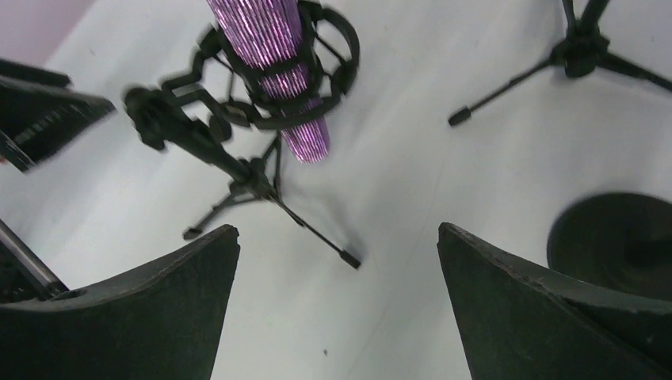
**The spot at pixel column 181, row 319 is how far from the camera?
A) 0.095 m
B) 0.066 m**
A

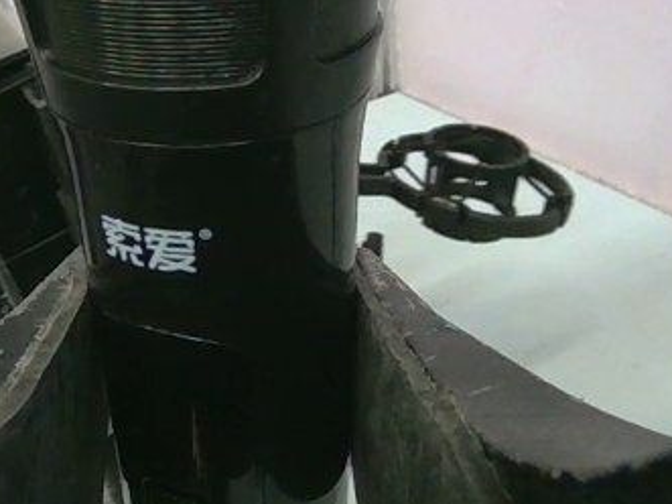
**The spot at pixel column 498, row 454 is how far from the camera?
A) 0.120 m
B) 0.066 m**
B

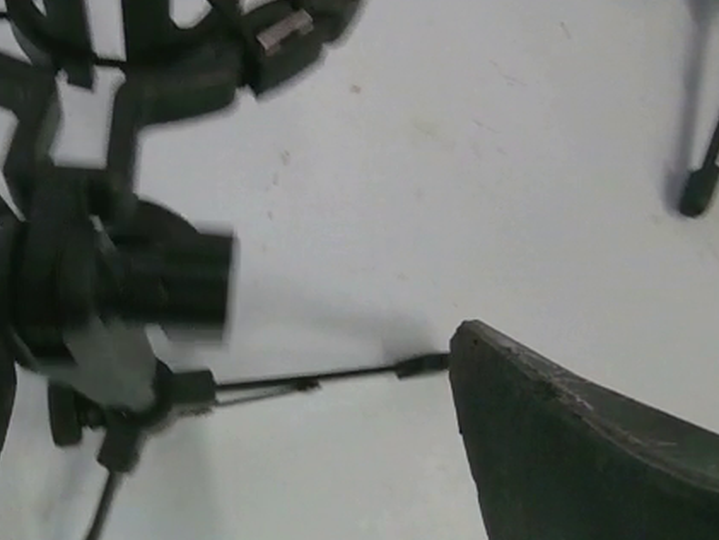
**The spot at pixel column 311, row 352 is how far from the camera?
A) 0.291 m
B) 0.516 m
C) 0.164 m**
A

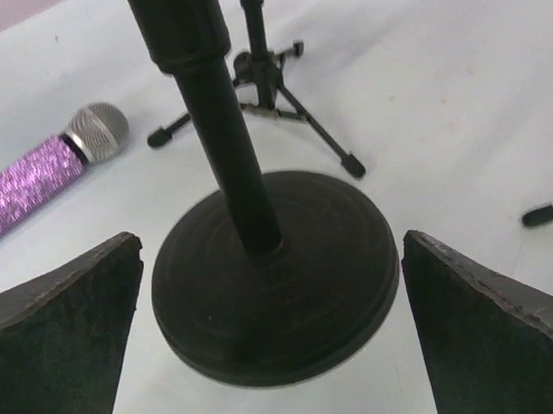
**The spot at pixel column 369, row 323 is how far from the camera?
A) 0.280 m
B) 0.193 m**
B

